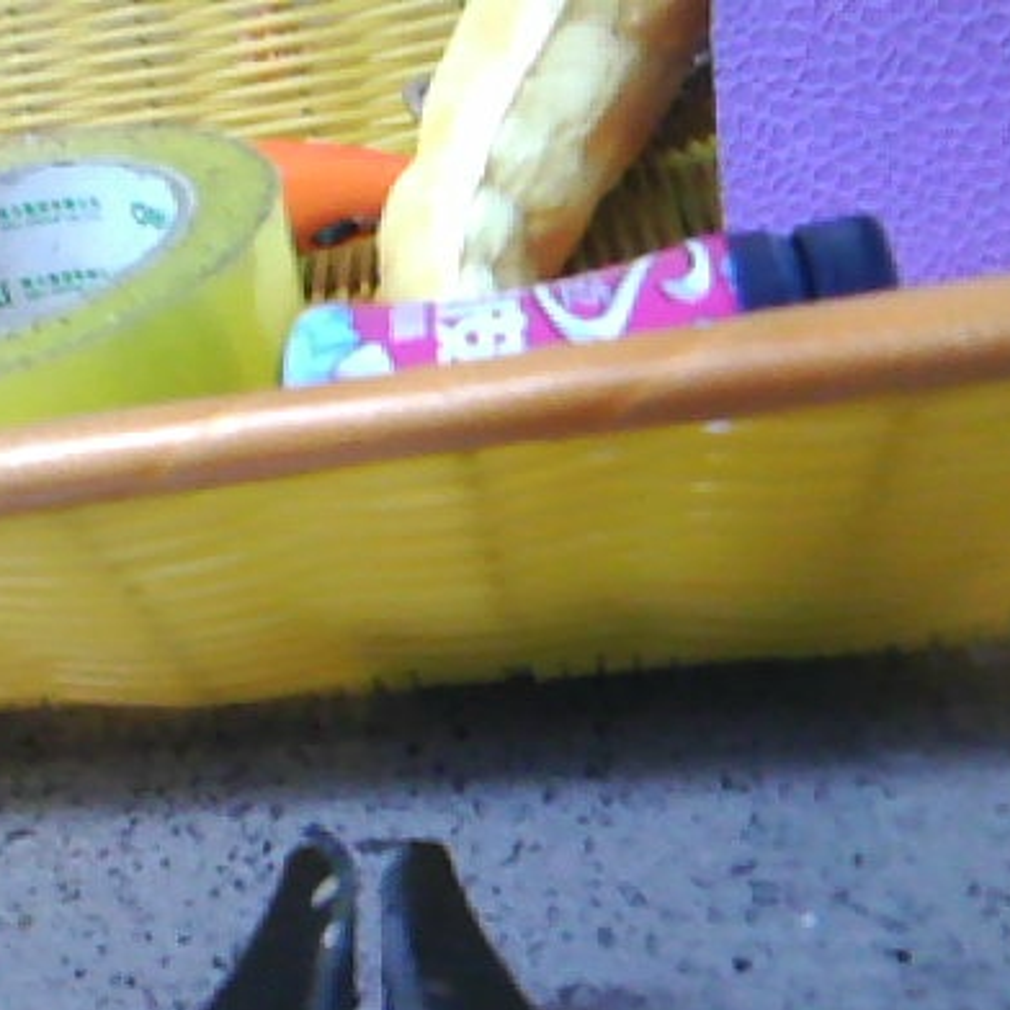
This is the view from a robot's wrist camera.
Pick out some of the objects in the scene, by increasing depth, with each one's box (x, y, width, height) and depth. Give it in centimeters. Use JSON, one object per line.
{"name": "pink bottle", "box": [283, 216, 614, 170], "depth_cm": 16.3}
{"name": "toy bread", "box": [379, 0, 330, 299], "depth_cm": 24.4}
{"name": "orange toy carrot", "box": [255, 139, 155, 111], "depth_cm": 28.7}

